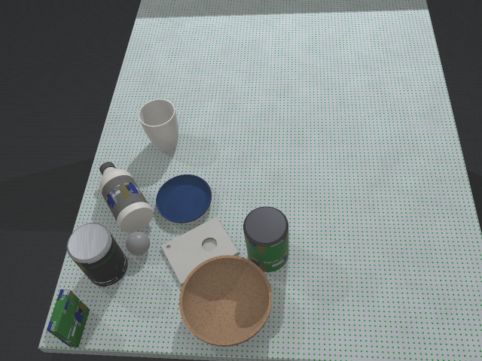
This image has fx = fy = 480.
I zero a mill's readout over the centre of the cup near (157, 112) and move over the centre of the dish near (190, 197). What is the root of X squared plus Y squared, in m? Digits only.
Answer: 0.165
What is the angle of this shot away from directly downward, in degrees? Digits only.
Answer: 35
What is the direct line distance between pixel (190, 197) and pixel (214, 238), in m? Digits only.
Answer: 0.109
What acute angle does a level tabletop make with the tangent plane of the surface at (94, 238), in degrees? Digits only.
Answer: 0
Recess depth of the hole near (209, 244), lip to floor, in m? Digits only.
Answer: 0.007
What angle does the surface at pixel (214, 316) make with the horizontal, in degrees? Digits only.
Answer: 1
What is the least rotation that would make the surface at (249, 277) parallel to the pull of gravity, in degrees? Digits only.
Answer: 37
